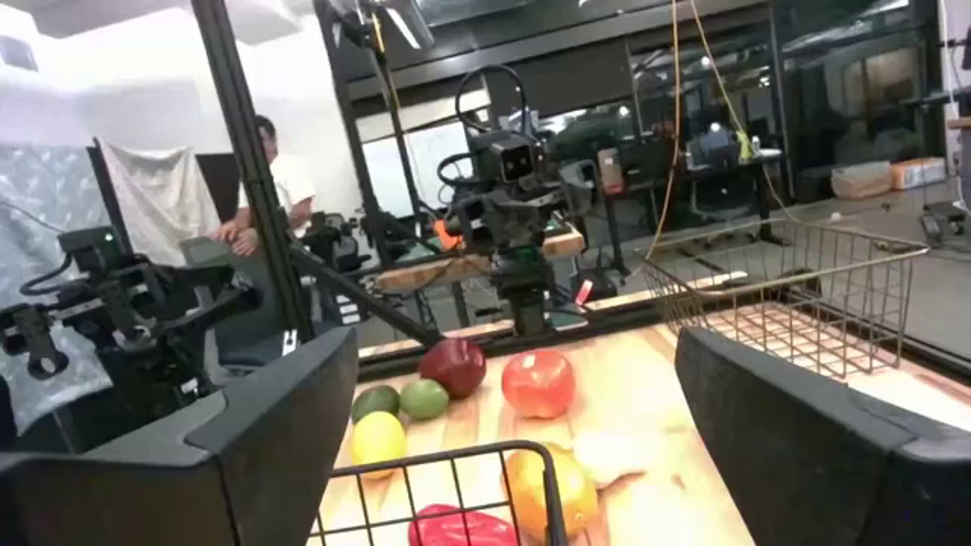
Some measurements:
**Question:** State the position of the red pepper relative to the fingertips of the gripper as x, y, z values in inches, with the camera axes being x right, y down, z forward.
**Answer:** -1.4, 5.7, 8.0

